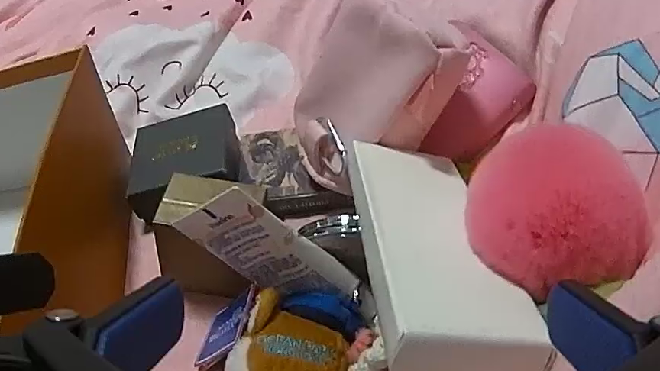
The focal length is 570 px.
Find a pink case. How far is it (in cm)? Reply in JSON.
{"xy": [483, 104], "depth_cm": 33.9}
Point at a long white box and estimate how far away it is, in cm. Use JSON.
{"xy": [441, 275], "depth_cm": 21.0}
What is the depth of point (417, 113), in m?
0.31
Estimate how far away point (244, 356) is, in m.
0.25
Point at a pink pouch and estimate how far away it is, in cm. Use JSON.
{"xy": [372, 69], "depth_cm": 32.2}
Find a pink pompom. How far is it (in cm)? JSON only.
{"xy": [555, 214], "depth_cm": 20.8}
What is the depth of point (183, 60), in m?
0.50
